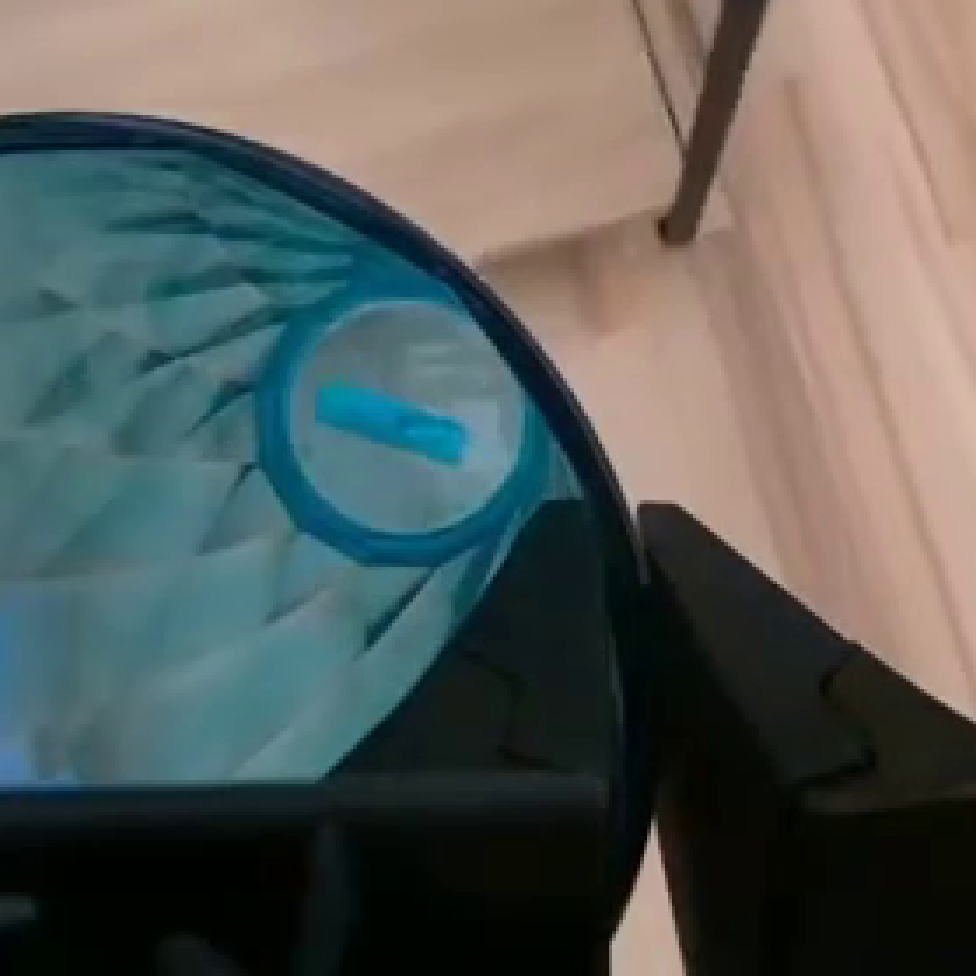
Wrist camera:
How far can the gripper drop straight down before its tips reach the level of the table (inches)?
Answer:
11
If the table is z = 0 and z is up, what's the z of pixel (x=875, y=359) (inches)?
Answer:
0
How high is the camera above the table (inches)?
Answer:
16
